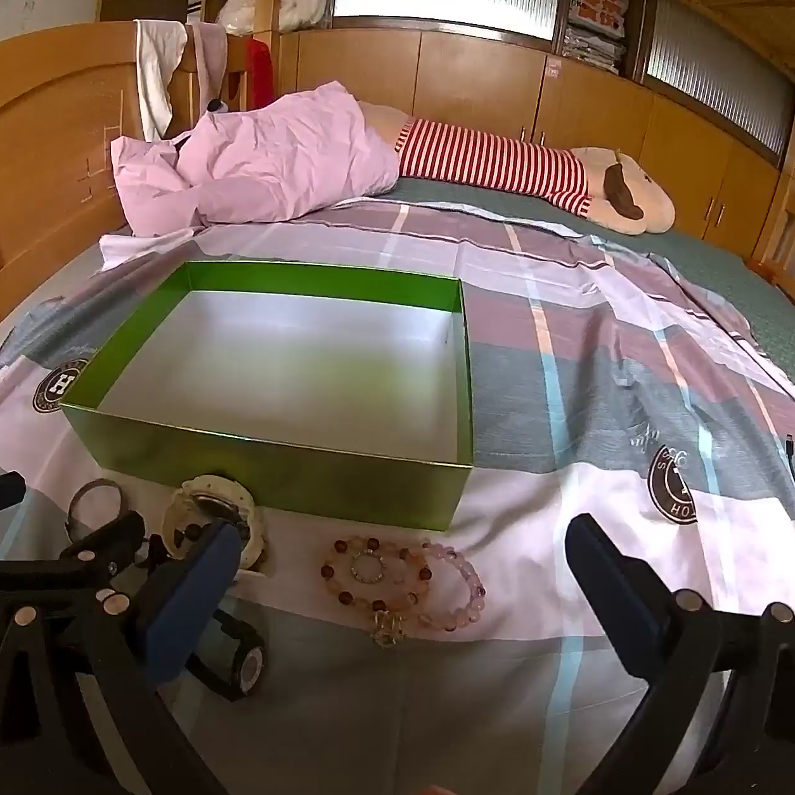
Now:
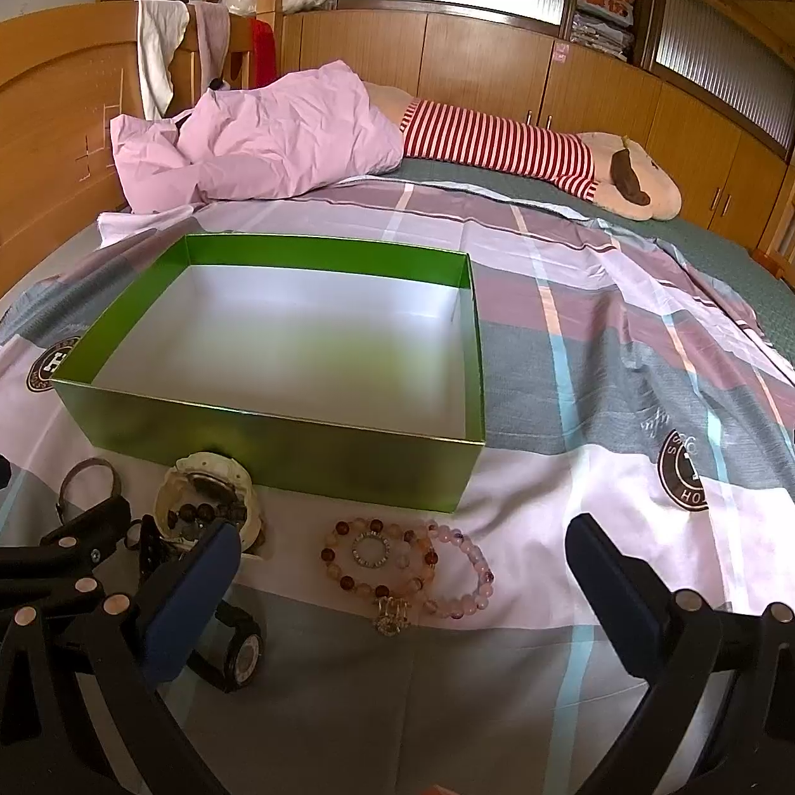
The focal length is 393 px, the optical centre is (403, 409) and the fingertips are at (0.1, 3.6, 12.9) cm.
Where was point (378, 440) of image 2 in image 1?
[372, 464]
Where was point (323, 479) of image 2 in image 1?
[322, 500]
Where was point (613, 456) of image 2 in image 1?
[603, 473]
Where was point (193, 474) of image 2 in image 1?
[199, 496]
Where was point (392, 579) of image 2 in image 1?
[388, 594]
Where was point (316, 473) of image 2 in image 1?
[316, 495]
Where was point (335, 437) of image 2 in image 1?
[332, 461]
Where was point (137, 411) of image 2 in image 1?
[143, 434]
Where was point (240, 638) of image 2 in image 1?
[244, 650]
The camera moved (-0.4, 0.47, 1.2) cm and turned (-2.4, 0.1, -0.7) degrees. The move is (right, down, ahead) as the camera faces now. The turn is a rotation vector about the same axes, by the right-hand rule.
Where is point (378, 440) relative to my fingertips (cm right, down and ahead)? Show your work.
Match in image 1: (372, 464)
Lens distortion: small
With the camera's turn undone = (372, 464) rotated by (2.4, -0.1, 0.7) degrees = (371, 447)
Parallax in x = 371 − 378 = -7 px, too small to triangulate
Estimated depth ≈ 18.3 cm
Right of the camera = (x − centre x) × depth ÷ focal length = (378 − 403) × 18.3 ÷ 393 = -1.2 cm
Down from the camera = (y − centre y) × depth ÷ focal length = (440 − 409) × 18.3 ÷ 393 = 1.4 cm
Offset = (right, down, depth) − fingertips = (-1.2, 1.4, 18.3) − (0.1, 3.6, 12.9) = (-1.3, -2.2, 5.4) cm
Between the fingers? no
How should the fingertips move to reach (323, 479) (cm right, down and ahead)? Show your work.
Match in image 1: (322, 500)
Lens distortion: small
With the camera's turn undone = (322, 500) rotated by (2.4, -0.1, 0.7) degrees = (321, 482)
Parallax in y = 482 − 479 = 3 px, too small to triangulate
Estimated depth ≈ 21.5 cm
Right of the camera = (x − centre x) × depth ÷ focal length = (323 − 403) × 21.5 ÷ 393 = -4.4 cm
Down from the camera = (y − centre y) × depth ÷ focal length = (479 − 409) × 21.5 ÷ 393 = 3.8 cm
Offset = (right, down, depth) − fingertips = (-4.4, 3.8, 21.5) − (0.1, 3.6, 12.9) = (-4.5, 0.2, 8.6) cm
Between the fingers? no
